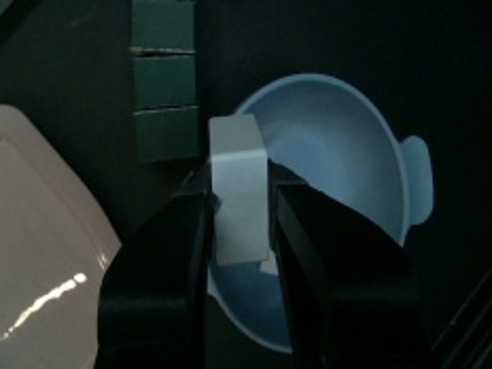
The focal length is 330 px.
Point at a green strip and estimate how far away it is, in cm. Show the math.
Location: (164, 60)
Endpoints: (134, 84), (193, 81)
Size in the image = sqrt((193 - 134)**2 + (84 - 81)**2) = 59 px
Physical size ~ 3.8 cm
Depth = focal length * physical size / size in the image = 330 * 3.8 / 59 = 21.3 cm
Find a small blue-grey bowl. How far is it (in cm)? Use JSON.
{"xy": [342, 155], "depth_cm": 25.6}
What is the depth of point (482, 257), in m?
0.29
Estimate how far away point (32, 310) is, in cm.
23.9
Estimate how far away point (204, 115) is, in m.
0.26
